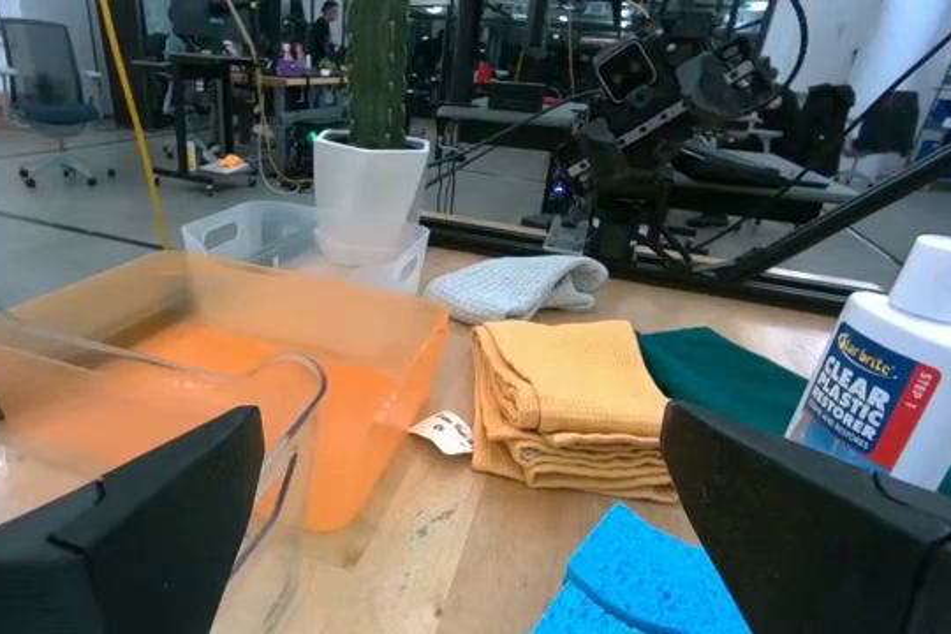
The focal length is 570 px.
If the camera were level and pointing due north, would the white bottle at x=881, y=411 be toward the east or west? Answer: East.
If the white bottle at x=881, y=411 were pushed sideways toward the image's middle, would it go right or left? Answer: Left.
